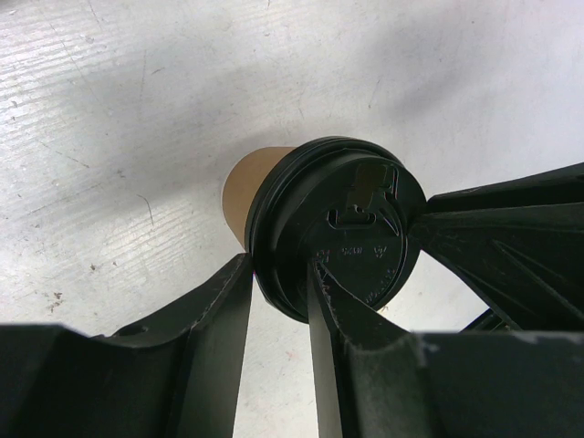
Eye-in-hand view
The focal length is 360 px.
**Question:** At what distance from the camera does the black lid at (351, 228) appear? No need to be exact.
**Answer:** approx. 16 cm

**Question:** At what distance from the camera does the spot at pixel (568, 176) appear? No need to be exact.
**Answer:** approx. 14 cm

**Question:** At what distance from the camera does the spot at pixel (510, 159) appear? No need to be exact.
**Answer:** approx. 36 cm

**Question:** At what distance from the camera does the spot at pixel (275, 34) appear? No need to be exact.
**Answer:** approx. 22 cm

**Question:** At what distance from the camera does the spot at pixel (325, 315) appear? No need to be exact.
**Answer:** approx. 9 cm

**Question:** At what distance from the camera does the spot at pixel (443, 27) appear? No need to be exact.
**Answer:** approx. 27 cm

